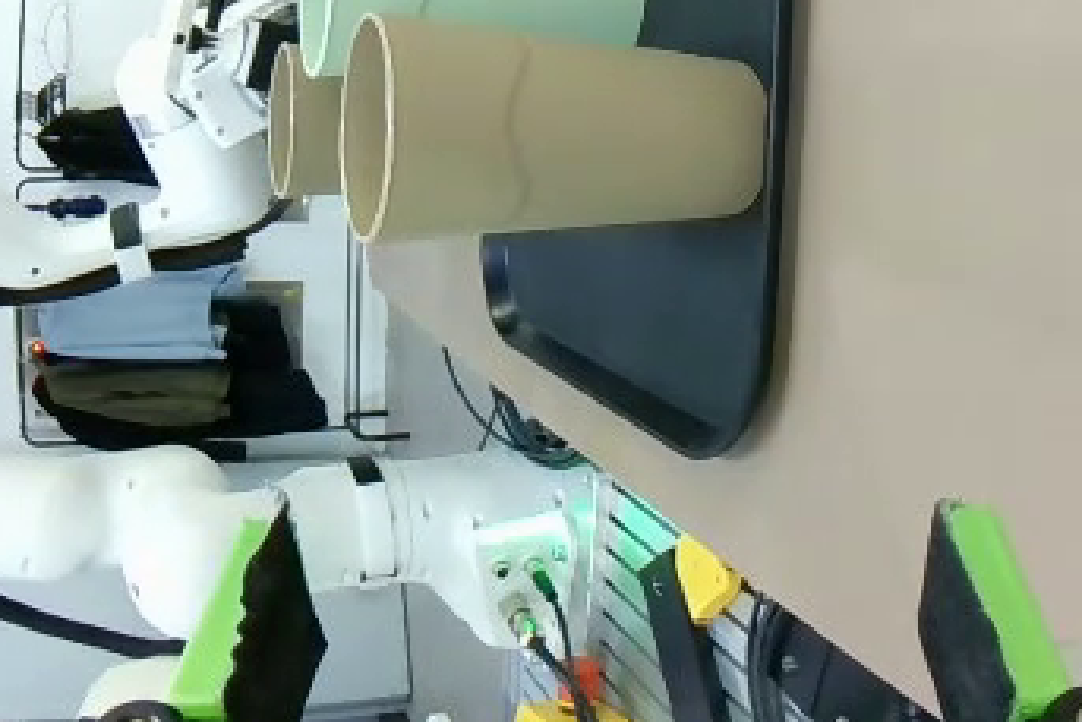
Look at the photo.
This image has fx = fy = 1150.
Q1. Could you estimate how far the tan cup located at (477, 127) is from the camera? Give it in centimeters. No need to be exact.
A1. I'd estimate 39 cm.

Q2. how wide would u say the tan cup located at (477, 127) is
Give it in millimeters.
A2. Somewhere near 70 mm.

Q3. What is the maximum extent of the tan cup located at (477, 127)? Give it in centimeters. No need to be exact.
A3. 17 cm, roughly.

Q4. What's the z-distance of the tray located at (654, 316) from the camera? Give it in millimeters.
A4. Approximately 544 mm.

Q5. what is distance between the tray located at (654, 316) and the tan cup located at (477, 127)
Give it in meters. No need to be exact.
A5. Approximately 0.18 m.

